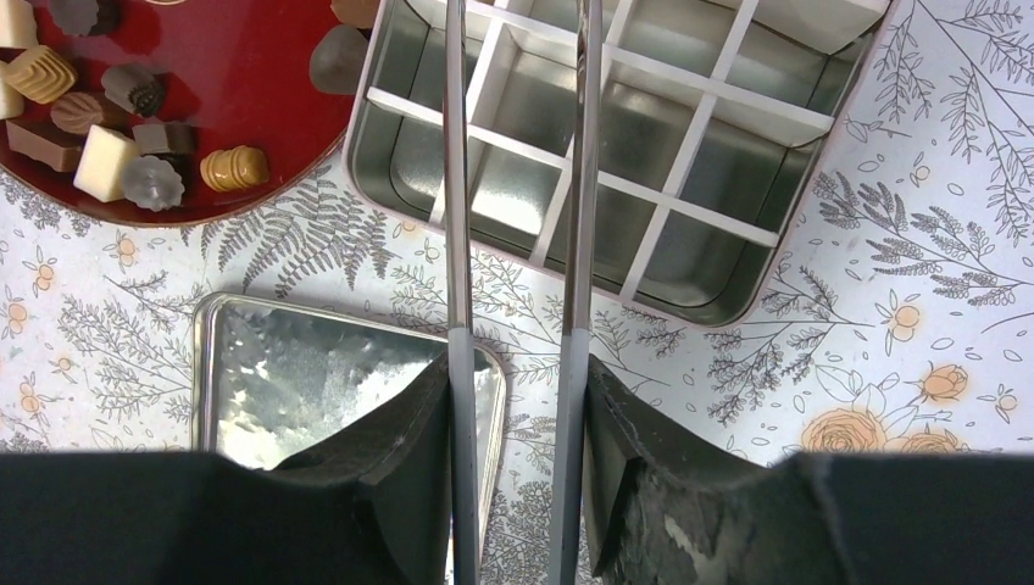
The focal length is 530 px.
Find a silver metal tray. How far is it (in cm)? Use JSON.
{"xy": [723, 94], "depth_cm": 19.9}
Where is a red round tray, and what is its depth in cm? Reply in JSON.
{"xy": [224, 49], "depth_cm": 27.4}
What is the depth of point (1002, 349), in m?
0.248
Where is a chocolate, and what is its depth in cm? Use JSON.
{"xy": [134, 90], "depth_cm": 26.2}
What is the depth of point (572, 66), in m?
0.249
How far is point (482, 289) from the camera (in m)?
0.281
